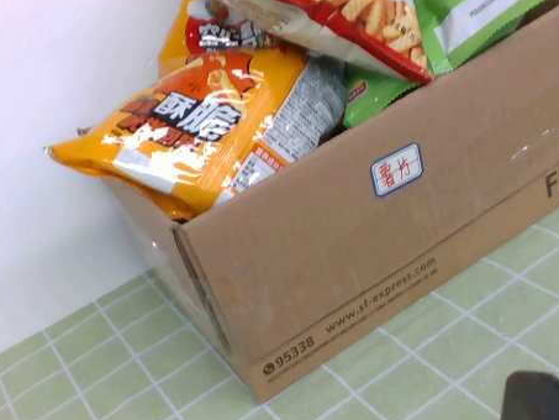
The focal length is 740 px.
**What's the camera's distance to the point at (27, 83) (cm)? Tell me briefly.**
Looks like 57 centimetres.

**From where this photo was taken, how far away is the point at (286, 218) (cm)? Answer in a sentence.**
That's 45 centimetres.

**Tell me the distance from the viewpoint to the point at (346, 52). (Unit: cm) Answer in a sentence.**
Its depth is about 45 centimetres.

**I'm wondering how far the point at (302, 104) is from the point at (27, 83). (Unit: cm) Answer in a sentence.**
It's about 22 centimetres.

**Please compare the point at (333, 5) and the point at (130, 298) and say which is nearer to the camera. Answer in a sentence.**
It's the point at (333, 5).

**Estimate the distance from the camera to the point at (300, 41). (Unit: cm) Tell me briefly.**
Looks like 45 centimetres.

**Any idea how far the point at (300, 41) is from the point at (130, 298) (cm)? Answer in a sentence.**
I'd say 31 centimetres.

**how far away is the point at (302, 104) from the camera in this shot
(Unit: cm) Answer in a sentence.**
The point at (302, 104) sits about 48 centimetres away.

